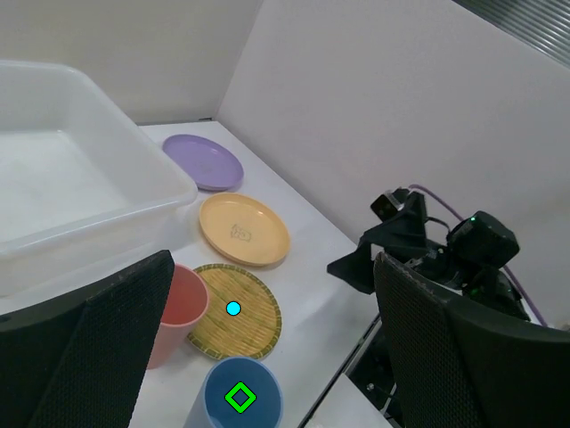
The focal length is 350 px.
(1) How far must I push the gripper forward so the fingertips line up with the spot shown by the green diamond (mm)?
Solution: about 13 mm
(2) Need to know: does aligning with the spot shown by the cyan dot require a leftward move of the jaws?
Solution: yes
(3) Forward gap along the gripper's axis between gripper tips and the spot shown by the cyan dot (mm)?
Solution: about 164 mm
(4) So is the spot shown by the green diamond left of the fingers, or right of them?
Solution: left
